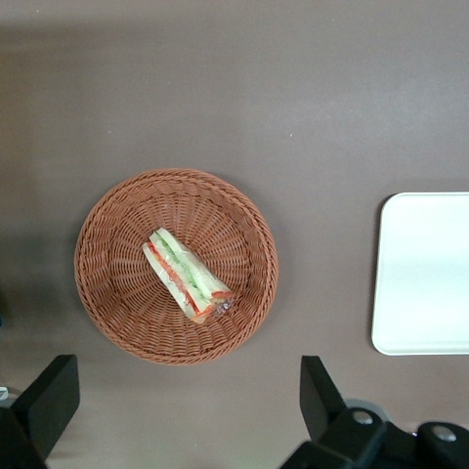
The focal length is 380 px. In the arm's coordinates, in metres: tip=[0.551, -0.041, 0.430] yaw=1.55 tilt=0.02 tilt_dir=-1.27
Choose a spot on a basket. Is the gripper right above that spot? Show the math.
Basket: pixel (201, 209)
Where the gripper would land: (216, 227)
Offset right in the image: about -0.022 m
Offset up in the image: about 0.027 m
Image right, in the arm's axes = (cos(yaw), sin(yaw)) = (cos(1.55), sin(1.55)) = (0.021, 1.000)
Image up, in the arm's axes = (-sin(yaw), cos(yaw)) = (-1.000, 0.021)
Move = offset right * image right + offset up * image up = -0.022 * (0.021, 1.000) + 0.027 * (-1.000, 0.021) = (-0.027, -0.021) m
Target = tip + move = (0.551, -0.041) + (-0.027, -0.021) = (0.524, -0.062) m
Length of the move = sqrt((-0.027)^2 + (-0.021)^2) = 0.034 m
Lined up (within 0.02 m)? 0.034 >= 0.02, so no
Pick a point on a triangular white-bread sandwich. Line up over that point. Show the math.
Triangular white-bread sandwich: pixel (201, 295)
Where the gripper would land: (216, 227)
Offset right in the image: about -0.017 m
Offset up in the image: about -0.074 m
Image right, in the arm's axes = (cos(yaw), sin(yaw)) = (cos(1.55), sin(1.55)) = (0.021, 1.000)
Image up, in the arm's axes = (-sin(yaw), cos(yaw)) = (-1.000, 0.021)
Move = offset right * image right + offset up * image up = -0.017 * (0.021, 1.000) + (-0.074) * (-1.000, 0.021) = (0.074, -0.019) m
Target = tip + move = (0.551, -0.041) + (0.074, -0.019) = (0.625, -0.060) m
Length of the move = sqrt(0.074^2 + (-0.019)^2) = 0.076 m
Lined up to begin with (within 0.02 m)? 0.076 >= 0.02, so no
